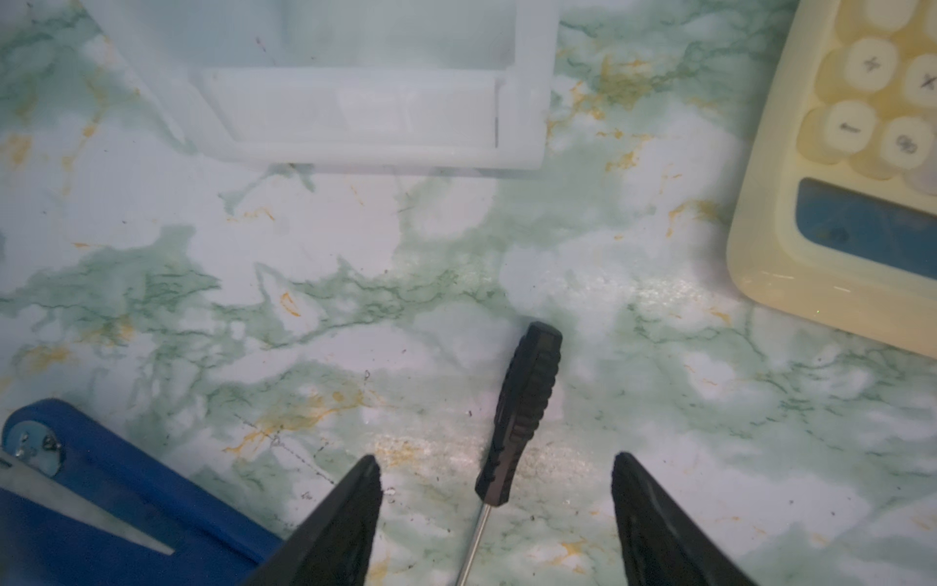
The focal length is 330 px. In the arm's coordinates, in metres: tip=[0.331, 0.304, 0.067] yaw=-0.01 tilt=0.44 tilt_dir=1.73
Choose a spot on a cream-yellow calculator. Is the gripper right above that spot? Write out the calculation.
Cream-yellow calculator: at (836, 177)
Going straight down, the gripper lands at: (491, 403)
Gap right in the picture ≈ 0.118 m
Gap up in the picture ≈ 0.084 m
Picture right, in the arm's axes = (cos(yaw), sin(yaw)) = (cos(-0.01), sin(-0.01)) = (1.000, -0.010)
Picture up, in the arm's axes = (-sin(yaw), cos(yaw)) = (0.010, 1.000)
Move = gap right * picture right + gap up * picture up = 0.118 * (1.000, -0.010) + 0.084 * (0.010, 1.000) = (0.119, 0.083) m
New position = tip + move = (0.331, 0.304) + (0.119, 0.083) = (0.450, 0.387) m
Length of the move = sqrt(0.119^2 + 0.083^2) = 0.145 m
Lined up (within 0.02 m)? 0.145 >= 0.02, so no
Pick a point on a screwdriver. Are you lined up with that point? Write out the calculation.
Screwdriver: at (527, 406)
Going straight down, the gripper lands at: (491, 403)
Gap right in the picture ≈ 0.015 m
Gap up in the picture ≈ 0.003 m
Picture right, in the arm's axes = (cos(yaw), sin(yaw)) = (cos(-0.01), sin(-0.01)) = (1.000, -0.010)
Picture up, in the arm's axes = (-sin(yaw), cos(yaw)) = (0.010, 1.000)
Move = gap right * picture right + gap up * picture up = 0.015 * (1.000, -0.010) + 0.003 * (0.010, 1.000) = (0.015, 0.003) m
New position = tip + move = (0.331, 0.304) + (0.015, 0.003) = (0.346, 0.307) m
Length of the move = sqrt(0.015^2 + 0.003^2) = 0.015 m
Lined up (within 0.02 m)? 0.015 < 0.02, so yes
